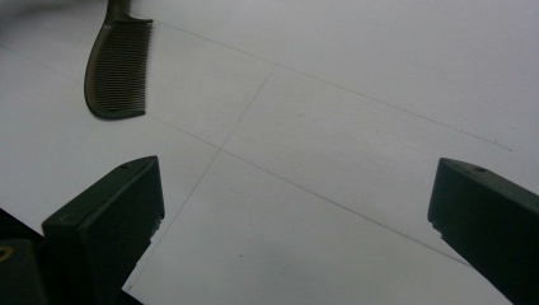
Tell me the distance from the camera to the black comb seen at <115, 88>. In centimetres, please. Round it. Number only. 23
